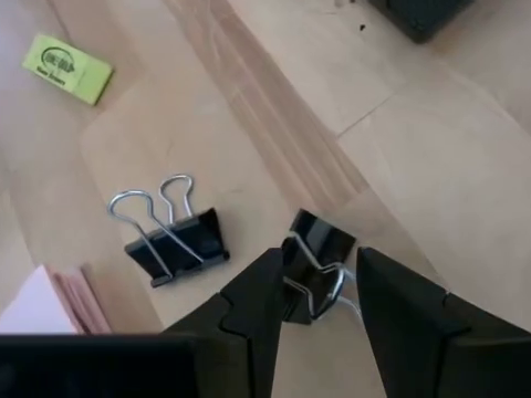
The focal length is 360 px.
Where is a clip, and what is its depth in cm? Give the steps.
Pixel: (313, 269)
Edges: (298, 323), (324, 222)
Apparent size = √((324 - 298)² + (323 - 222)²) = 104 px
Actual size ≈ 3.5 cm
Distance = focal length × actual size / apparent size = 360 × 3.5 / 104 = 12.1 cm
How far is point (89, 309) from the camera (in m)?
0.149
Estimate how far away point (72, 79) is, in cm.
16.4
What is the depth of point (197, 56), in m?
0.150
